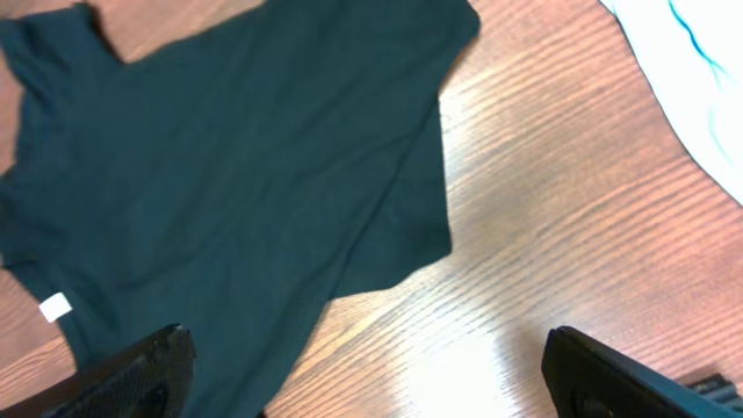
> What left/right and up/down correction puts the white cloth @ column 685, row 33 dead ahead of the jaws? Report lengths in mm.
285mm right, 75mm up
> The T-shirt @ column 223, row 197, left or right of the fingertips, and how much? Report lengths in mm.
169mm left
> How far forward is the T-shirt, measured from the fingertips along where the gripper points? Report lengths in mm.
about 326mm
